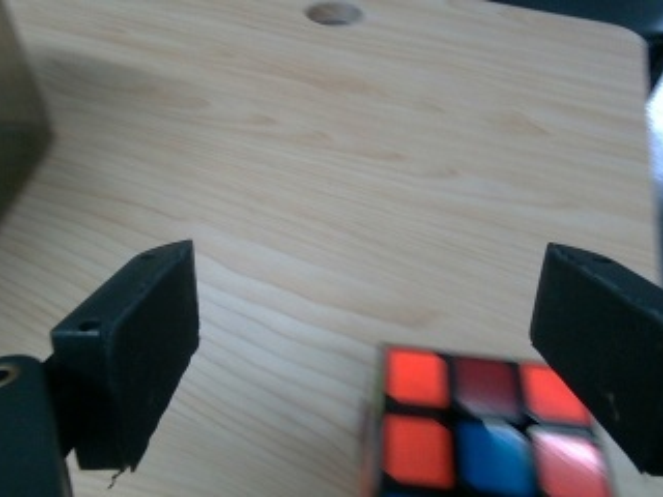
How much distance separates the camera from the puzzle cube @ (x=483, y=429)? Around 4 in.
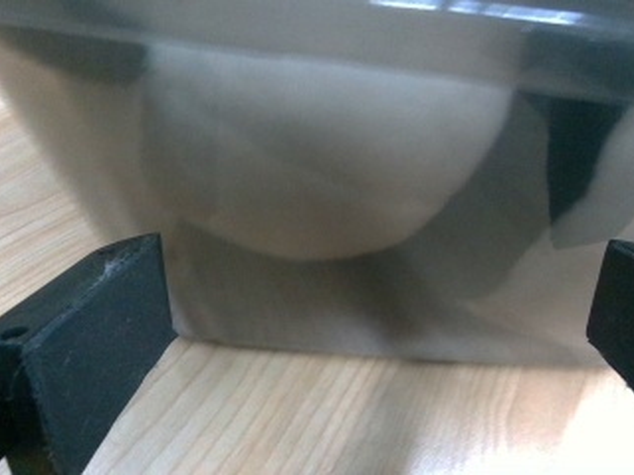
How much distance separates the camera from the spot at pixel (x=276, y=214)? Around 4 in.
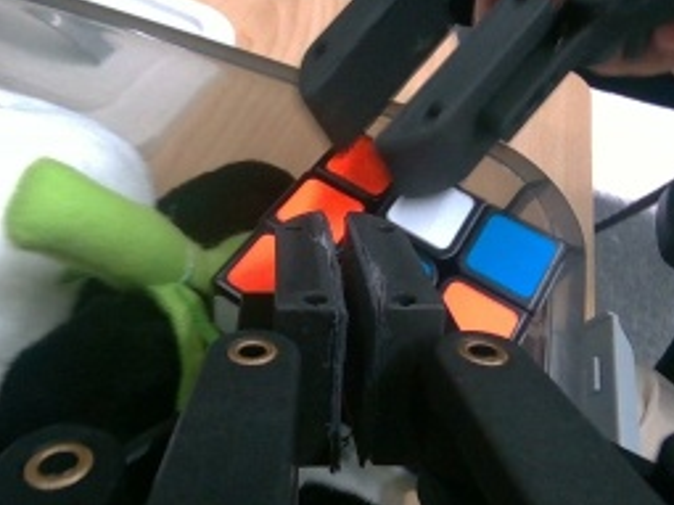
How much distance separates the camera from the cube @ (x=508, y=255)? Around 4 in.
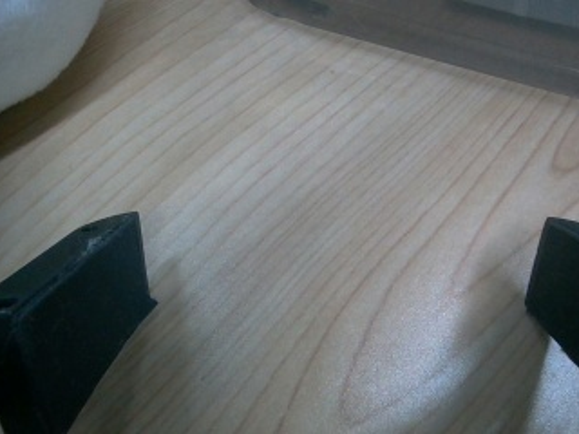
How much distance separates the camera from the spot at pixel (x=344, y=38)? Around 5 in.
